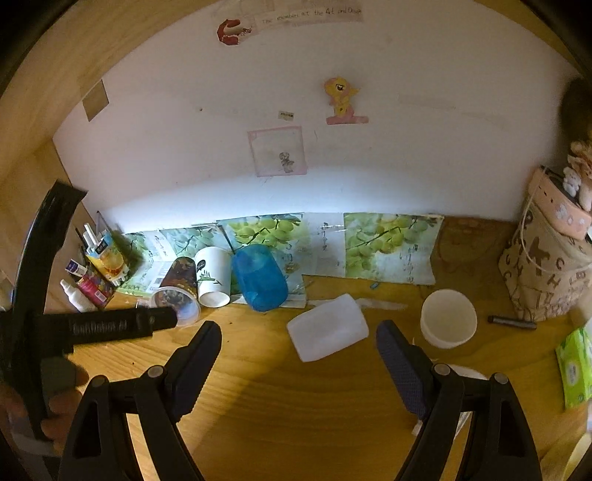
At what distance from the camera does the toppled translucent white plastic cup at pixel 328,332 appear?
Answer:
26.3 centimeters
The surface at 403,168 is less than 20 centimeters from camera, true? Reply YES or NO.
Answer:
NO
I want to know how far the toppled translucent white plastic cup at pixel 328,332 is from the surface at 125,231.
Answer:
51.5 centimeters
